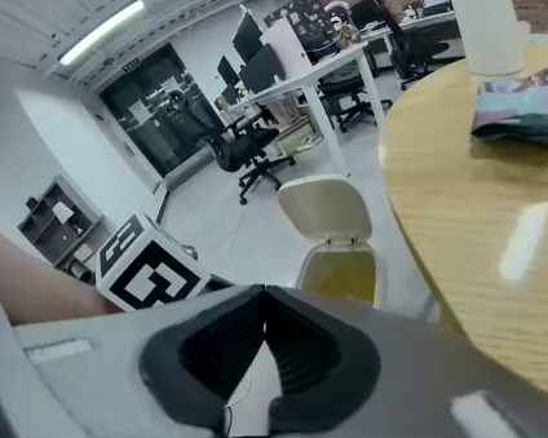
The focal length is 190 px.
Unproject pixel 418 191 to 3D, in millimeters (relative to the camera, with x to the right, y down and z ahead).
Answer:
(102, -16, 120)

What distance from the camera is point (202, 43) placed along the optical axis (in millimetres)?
2947

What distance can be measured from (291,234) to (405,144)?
1077 mm

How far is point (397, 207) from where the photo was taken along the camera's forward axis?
0.12 metres

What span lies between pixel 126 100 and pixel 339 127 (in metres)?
4.25

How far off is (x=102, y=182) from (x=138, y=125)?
2.32 meters

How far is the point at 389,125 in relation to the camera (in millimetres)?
196

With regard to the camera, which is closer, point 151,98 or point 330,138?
point 330,138

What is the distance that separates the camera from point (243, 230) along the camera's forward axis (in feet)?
4.96

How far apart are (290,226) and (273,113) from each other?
1412 mm

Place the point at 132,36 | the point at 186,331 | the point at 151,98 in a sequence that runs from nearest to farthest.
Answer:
the point at 186,331 → the point at 132,36 → the point at 151,98

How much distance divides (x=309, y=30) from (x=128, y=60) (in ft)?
12.34

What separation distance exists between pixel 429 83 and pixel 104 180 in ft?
9.49

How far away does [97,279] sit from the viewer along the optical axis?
118 millimetres

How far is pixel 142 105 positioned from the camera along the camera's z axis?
3.19m

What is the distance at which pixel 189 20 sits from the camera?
2367 millimetres

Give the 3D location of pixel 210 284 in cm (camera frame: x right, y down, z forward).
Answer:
(-7.7, 8.2, 22.9)

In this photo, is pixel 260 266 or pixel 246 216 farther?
pixel 246 216

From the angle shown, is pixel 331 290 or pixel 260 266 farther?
pixel 260 266

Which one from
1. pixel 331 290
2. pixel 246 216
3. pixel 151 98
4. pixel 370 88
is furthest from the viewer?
pixel 151 98

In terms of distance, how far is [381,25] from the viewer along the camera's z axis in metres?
1.96

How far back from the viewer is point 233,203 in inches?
75.99

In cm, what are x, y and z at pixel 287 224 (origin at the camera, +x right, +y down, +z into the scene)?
(9.1, 3.5, 131.0)
